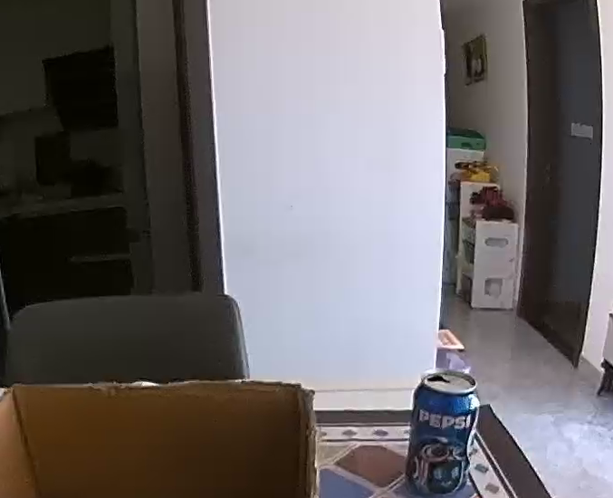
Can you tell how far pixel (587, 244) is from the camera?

around 2.75 meters

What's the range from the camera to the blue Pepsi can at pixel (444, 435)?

around 0.47 meters

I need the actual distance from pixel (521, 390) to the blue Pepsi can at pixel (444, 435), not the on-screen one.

around 2.17 meters

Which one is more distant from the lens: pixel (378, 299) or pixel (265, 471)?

pixel (378, 299)

